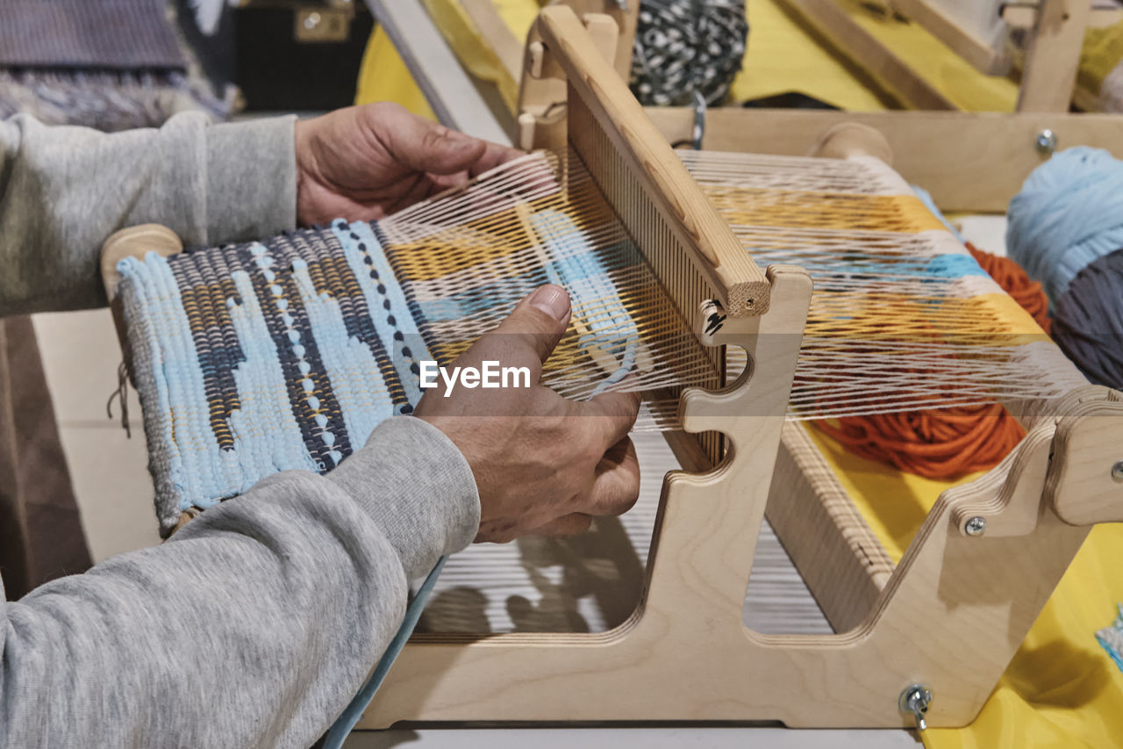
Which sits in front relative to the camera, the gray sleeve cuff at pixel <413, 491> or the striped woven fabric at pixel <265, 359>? the gray sleeve cuff
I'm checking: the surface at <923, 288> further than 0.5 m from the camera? yes
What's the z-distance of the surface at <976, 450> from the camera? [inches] Approximately 46.4 in.
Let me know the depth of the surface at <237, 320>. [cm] 101.2 cm, roughly.
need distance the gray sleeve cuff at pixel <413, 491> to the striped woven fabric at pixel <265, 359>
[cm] They're about 21.0 cm apart.
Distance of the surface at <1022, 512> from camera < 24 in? no
